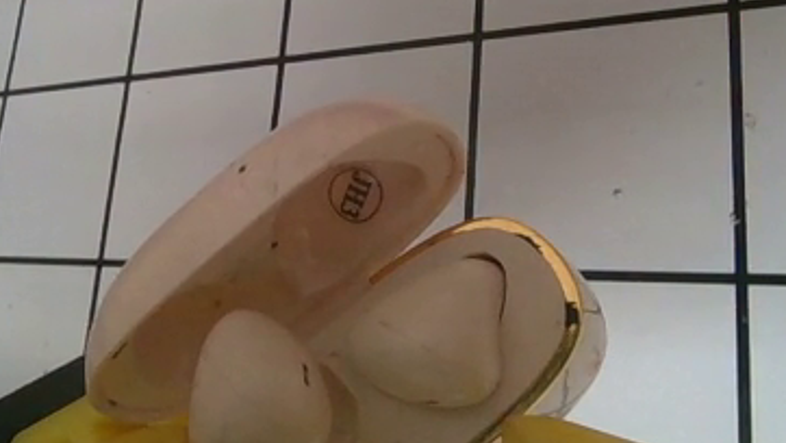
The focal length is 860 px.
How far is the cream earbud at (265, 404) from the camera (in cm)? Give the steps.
Physical span ≈ 1.6 cm
Edge pixels: (189, 404), (328, 404)
Span in the image = 328 - 189 = 139 px
Distance = focal length × physical span / span in the image = 860 × 1.6 / 139 = 9.9 cm
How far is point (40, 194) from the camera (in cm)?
47.8
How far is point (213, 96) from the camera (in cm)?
43.2
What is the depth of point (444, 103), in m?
0.36
